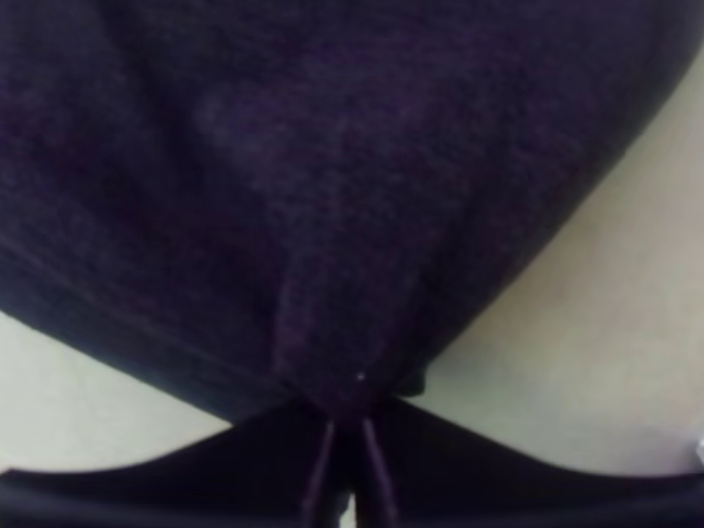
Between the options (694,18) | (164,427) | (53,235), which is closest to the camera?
(694,18)

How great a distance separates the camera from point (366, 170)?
10.4cm

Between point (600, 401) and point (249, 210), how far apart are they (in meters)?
0.103

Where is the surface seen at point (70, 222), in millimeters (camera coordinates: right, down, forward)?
(-67, -10, 112)

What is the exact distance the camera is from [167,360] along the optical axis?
12.3 cm

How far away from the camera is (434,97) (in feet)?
0.331

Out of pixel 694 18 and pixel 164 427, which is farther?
pixel 164 427

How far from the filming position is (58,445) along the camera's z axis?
0.142m

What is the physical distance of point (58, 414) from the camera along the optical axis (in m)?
0.137

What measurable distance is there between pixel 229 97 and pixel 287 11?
22 mm

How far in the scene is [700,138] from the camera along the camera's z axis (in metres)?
0.102

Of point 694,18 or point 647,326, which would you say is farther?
point 647,326

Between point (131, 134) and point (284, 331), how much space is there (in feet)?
0.185

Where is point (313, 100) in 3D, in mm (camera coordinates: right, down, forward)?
(-8, -33, 103)

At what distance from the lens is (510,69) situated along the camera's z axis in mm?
99

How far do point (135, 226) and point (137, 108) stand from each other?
0.089 ft

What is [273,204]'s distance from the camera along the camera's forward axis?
0.359ft

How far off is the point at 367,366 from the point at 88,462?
101 mm

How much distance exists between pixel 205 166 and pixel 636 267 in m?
0.103

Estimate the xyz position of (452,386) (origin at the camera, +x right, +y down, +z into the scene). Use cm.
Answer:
(2.5, 3.0, 12.6)

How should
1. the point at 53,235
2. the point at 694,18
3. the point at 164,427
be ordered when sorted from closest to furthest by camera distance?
1. the point at 694,18
2. the point at 53,235
3. the point at 164,427

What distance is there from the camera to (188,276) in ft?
0.378
